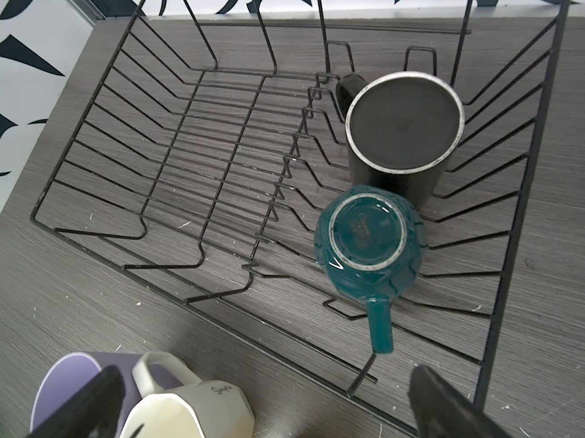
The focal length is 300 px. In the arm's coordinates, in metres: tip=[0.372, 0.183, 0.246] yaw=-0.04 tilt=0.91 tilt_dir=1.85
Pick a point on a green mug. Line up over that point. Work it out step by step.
Green mug: at (365, 235)
Going straight down, the gripper lands at: (359, 352)
Error right in the picture ≈ 0.026 m
Error up in the picture ≈ 0.068 m
Picture right, in the arm's axes = (cos(yaw), sin(yaw)) = (cos(-0.04), sin(-0.04)) = (0.999, -0.040)
Picture up, in the arm's axes = (-sin(yaw), cos(yaw)) = (0.040, 0.999)
Move = error right * picture right + error up * picture up = 0.026 * (0.999, -0.040) + 0.068 * (0.040, 0.999) = (0.029, 0.067) m
Target = tip + move = (0.372, 0.183) + (0.029, 0.067) = (0.401, 0.250) m
Distance to move = sqrt(0.029^2 + 0.067^2) = 0.073 m
Lined up already (within 0.02 m)? 0.073 >= 0.02, so no
